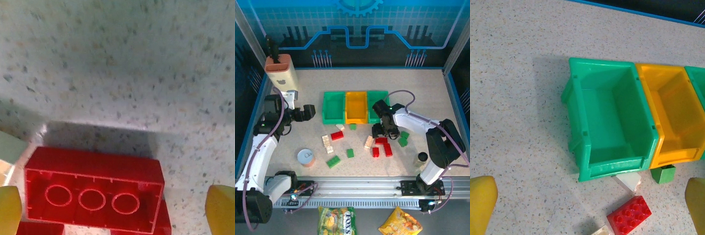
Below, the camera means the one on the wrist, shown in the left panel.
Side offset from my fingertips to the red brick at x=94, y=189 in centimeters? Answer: left 0.8
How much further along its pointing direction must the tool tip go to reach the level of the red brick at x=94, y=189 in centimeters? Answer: 1.7
